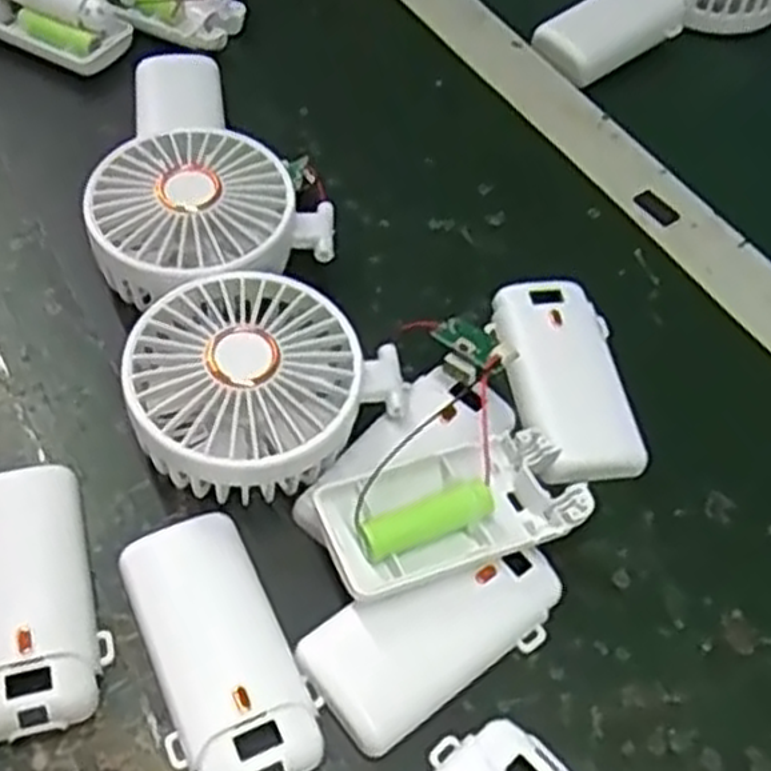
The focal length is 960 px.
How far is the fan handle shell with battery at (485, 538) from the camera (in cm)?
34.3
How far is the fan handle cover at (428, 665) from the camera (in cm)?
32.6
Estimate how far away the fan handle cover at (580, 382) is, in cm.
39.2
